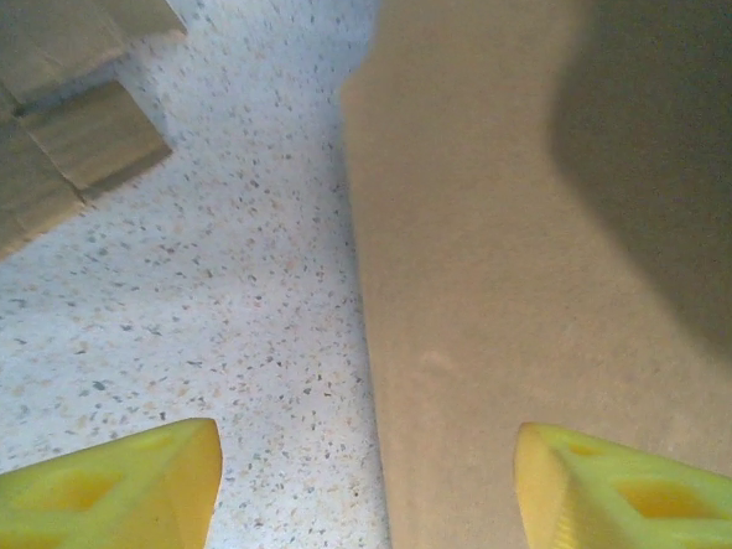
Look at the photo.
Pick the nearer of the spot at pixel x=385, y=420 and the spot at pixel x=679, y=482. the spot at pixel x=679, y=482
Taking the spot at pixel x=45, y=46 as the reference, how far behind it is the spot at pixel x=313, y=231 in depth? about 2.6 inches
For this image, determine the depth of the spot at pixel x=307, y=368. about 10.0 inches
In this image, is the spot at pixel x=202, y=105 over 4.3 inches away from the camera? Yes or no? yes
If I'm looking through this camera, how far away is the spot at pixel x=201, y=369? about 8.8 inches
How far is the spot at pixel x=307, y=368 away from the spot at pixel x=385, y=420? about 1.9 inches
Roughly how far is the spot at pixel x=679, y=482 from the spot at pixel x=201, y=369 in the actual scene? about 7.8 inches
